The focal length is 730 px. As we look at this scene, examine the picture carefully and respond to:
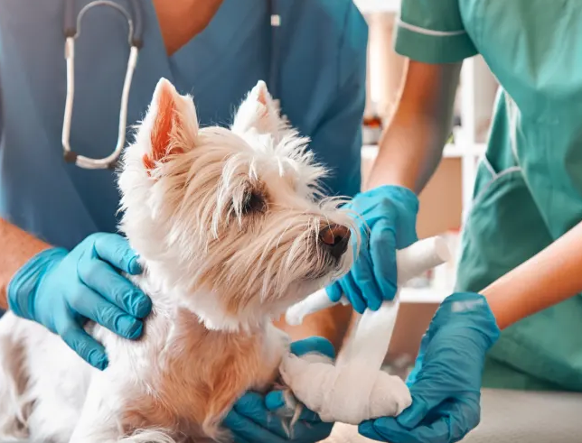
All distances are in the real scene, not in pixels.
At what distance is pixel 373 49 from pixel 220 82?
156cm

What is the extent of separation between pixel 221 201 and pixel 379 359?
0.80 ft

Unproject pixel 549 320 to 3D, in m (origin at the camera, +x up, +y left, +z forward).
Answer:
(-0.16, -0.41, 1.16)

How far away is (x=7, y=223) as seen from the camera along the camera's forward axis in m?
1.01

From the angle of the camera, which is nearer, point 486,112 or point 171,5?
point 171,5

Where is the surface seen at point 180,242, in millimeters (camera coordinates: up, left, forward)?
(-21, 113, 744)

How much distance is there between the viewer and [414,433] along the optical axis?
0.77m

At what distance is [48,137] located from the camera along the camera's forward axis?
1.09 meters

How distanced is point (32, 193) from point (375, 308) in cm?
56

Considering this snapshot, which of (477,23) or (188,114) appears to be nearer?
(188,114)

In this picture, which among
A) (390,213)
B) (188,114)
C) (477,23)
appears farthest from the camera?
(477,23)

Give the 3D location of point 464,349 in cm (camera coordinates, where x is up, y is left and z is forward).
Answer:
(-15, -20, 85)

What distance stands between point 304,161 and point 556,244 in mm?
372

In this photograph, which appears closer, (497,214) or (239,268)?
(239,268)

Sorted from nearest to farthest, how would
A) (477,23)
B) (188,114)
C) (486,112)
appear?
(188,114), (477,23), (486,112)

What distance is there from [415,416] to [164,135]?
395 millimetres

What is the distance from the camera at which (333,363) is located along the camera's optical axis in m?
0.88

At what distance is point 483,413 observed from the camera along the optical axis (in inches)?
41.4

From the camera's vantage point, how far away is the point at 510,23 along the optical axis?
1.10m

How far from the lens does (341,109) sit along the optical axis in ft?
4.00

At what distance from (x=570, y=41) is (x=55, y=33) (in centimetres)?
76

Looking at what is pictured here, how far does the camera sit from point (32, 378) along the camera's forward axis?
3.25 feet

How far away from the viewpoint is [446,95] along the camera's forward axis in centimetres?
128
